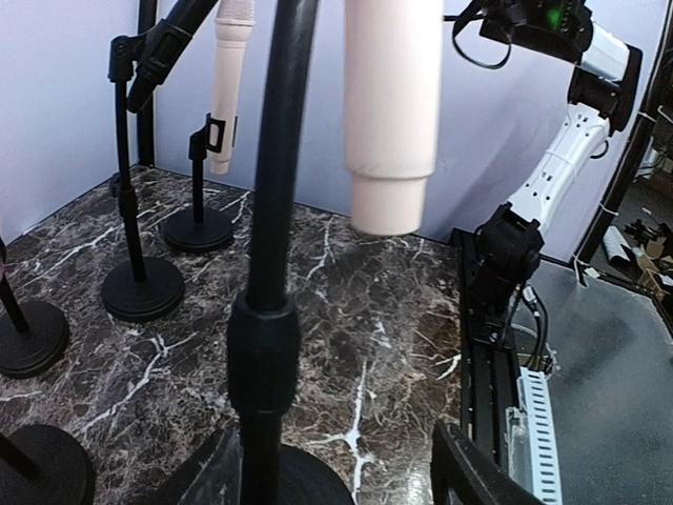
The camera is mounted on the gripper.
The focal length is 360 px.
How far is the black microphone at (169, 37) beyond where the jaws currently end, along the gripper axis?
A. 77 centimetres
B. 25 centimetres
C. 44 centimetres

B.

From the fingertips, how far forward (along the gripper axis) is the pale microphone at (235, 21)?
A. 140 centimetres
B. 36 centimetres
C. 71 centimetres
D. 278 centimetres

B.

Tell me the sideways distance I'd have to cover to line up with the pale microphone at (235, 21).
A. 11 centimetres to the left
B. 11 centimetres to the right

A.

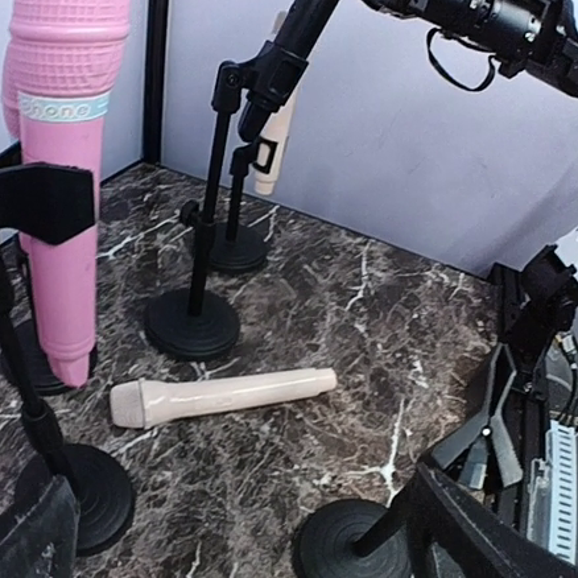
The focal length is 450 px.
How far is the pale microphone at (144, 403) beyond where the jaws currently end, along the gripper axis?
A. 25 centimetres
B. 35 centimetres

A.

From the fingertips, how far forward (along the gripper axis) is the black stand pole at (192, 323)?
A. 7 centimetres
B. 13 centimetres
C. 39 centimetres
D. 22 centimetres

C.

Tell me the sideways distance I'd have to cover to line up with the black stand pole at (192, 323).
A. 5 centimetres to the right
B. 5 centimetres to the left

B.

